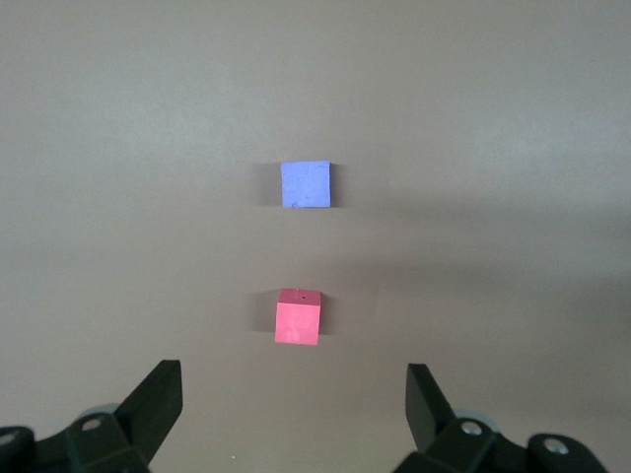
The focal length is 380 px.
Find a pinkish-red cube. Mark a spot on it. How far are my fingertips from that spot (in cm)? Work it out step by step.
Where the fingertips would meet: pixel (294, 385), depth ≈ 16.4 cm
Pinkish-red cube: pixel (298, 318), depth ≈ 52.8 cm
Ahead = object depth − fingertip depth = 52.8 − 16.4 = 36.4 cm
Right of the fingertips ≈ -1.8 cm
Down from the fingertips ≈ 4.5 cm
Total distance = √(ahead² + right² + down²) = √(36.4² + (-1.8)² + 4.5²) = 36.7 cm
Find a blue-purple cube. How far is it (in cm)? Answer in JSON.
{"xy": [307, 185], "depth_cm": 49.1}
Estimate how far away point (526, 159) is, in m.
0.55
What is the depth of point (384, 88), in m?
0.53
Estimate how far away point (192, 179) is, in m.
0.55
